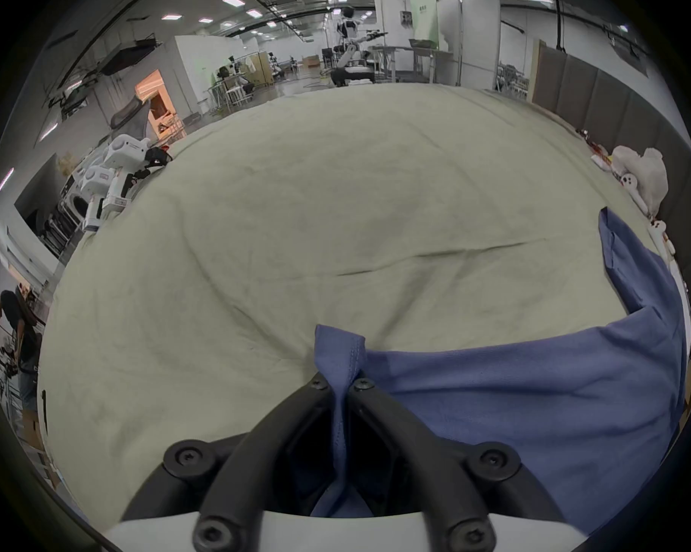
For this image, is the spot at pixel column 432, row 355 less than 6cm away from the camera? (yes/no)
No

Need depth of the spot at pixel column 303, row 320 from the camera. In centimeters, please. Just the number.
12.1

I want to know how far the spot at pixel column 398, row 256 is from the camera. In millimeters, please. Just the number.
138

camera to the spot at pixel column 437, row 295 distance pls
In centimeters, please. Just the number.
12.0

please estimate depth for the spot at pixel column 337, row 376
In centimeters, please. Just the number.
9.3

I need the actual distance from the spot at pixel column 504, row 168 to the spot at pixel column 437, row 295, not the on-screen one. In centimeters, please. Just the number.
21.3

